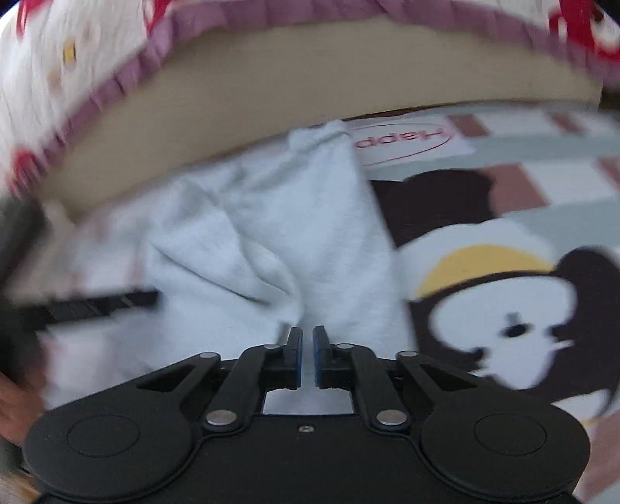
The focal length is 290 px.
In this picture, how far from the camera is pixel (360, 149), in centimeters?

33.5 cm

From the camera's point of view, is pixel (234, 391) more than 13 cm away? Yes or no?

No

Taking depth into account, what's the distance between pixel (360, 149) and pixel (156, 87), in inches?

12.4 in

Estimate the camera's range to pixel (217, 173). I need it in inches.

15.2 in

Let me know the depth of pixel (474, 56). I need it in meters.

0.262 m

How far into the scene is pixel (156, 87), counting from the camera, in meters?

0.328 m

